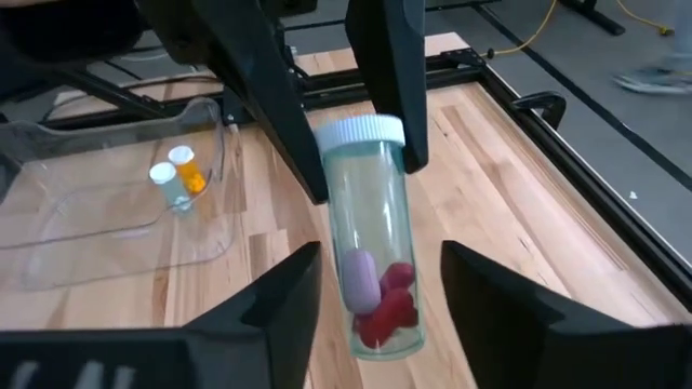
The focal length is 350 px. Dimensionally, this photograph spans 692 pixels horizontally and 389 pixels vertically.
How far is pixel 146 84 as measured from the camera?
62.7cm

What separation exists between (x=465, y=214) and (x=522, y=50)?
2.480 meters

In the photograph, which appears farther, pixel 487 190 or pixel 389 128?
pixel 487 190

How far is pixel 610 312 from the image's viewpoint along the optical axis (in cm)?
33.7

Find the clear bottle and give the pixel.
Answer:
(370,251)

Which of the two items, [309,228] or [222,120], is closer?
[309,228]

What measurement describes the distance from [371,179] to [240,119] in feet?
1.562

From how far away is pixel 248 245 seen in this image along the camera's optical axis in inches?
15.86

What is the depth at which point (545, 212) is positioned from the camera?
42.1 centimetres

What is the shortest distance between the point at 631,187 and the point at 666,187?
5.92 inches

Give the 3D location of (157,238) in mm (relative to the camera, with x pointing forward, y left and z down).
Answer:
(413, 233, 53)

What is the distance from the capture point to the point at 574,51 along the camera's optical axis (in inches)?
94.23

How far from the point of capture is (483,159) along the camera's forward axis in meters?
0.483

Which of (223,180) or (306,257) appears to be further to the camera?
(223,180)

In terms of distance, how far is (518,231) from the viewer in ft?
1.324

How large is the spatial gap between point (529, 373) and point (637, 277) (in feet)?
1.320

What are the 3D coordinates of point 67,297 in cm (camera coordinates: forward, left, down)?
(36.6, 30.2, 11.0)

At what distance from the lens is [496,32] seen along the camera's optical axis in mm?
2609
